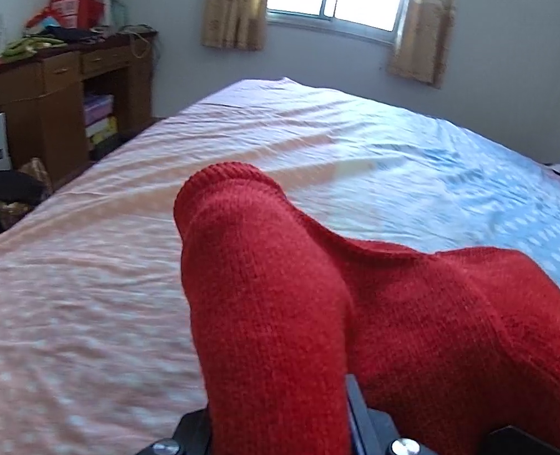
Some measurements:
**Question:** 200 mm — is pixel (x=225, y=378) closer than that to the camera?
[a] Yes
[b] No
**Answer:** a

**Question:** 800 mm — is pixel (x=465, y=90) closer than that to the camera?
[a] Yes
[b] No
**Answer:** b

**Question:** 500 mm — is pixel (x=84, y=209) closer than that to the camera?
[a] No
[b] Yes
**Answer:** b

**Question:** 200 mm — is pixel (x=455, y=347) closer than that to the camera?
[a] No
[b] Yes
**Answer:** b

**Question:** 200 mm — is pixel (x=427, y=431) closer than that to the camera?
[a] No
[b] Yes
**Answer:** b

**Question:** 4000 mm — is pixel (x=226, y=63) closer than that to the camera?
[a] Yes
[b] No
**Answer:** a

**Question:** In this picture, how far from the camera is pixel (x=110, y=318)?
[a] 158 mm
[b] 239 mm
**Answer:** b

